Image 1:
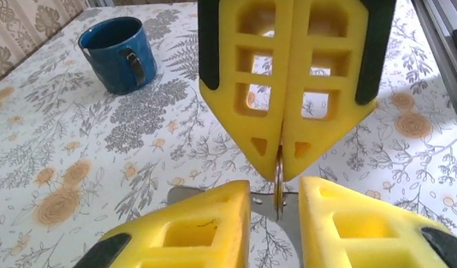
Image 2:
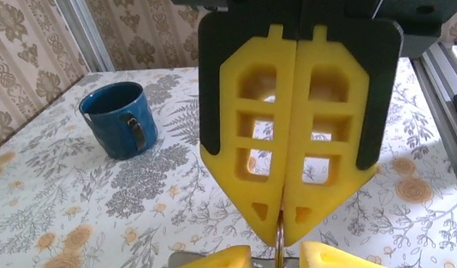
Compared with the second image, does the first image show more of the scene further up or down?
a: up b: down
b
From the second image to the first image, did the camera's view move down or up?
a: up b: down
b
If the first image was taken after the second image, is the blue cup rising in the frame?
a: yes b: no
a
